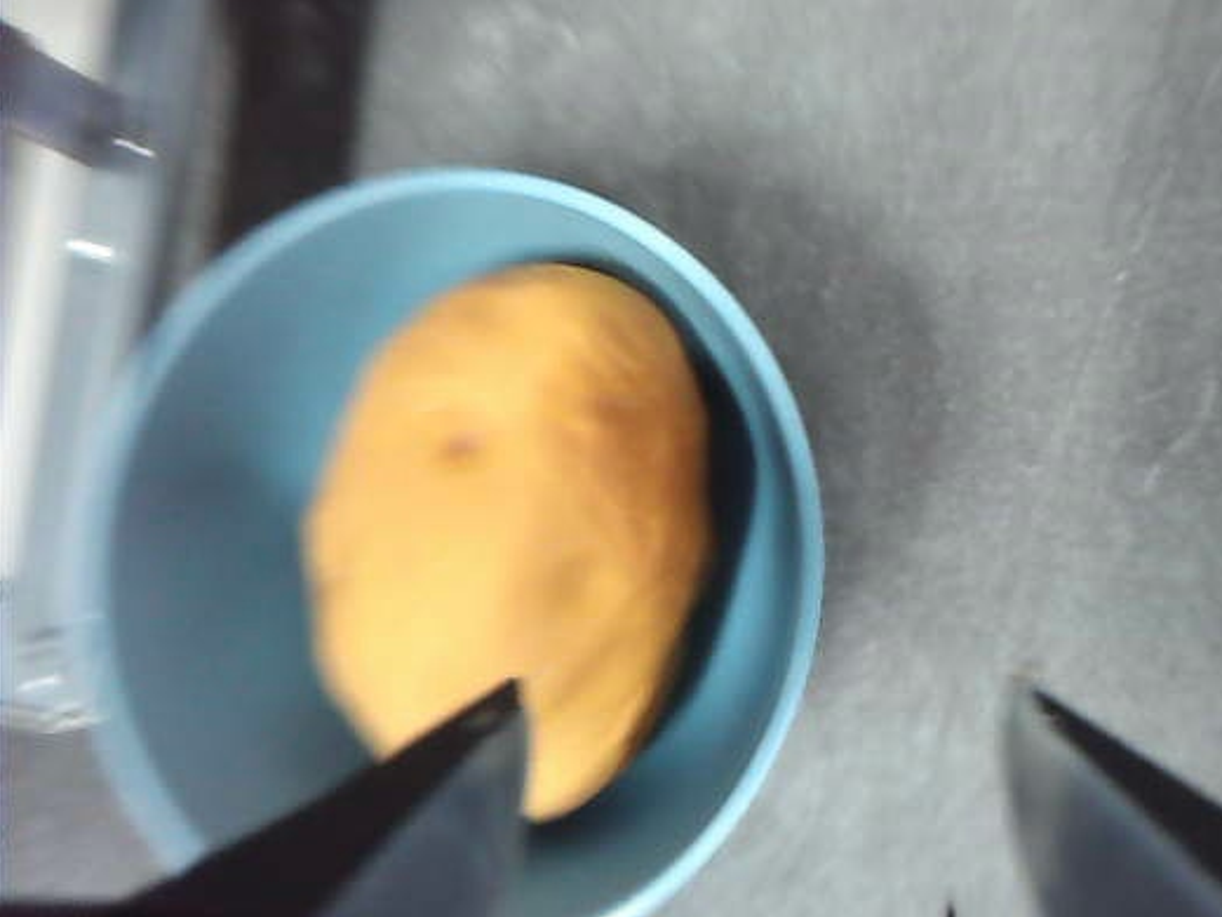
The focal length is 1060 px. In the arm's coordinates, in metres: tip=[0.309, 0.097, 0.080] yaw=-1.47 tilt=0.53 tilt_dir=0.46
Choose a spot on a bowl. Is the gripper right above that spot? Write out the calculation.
Bowl: pixel (797, 532)
Where the gripper would land: (796, 695)
Gap right in the picture ≈ -0.001 m
Gap up in the picture ≈ 0.024 m
Picture right, in the arm's axes = (cos(yaw), sin(yaw)) = (cos(-1.47), sin(-1.47)) = (0.101, -0.995)
Picture up, in the arm's axes = (-sin(yaw), cos(yaw)) = (0.995, 0.101)
Move = gap right × picture right + gap up × picture up = -0.001 × (0.101, -0.995) + 0.024 × (0.995, 0.101) = (0.024, 0.003) m
New position = tip + move = (0.309, 0.097) + (0.024, 0.003) = (0.333, 0.100) m
Length of the move = √(0.024² + 0.003²) = 0.024 m
Lined up (within 0.02 m)? 0.024 ≥ 0.02, so no
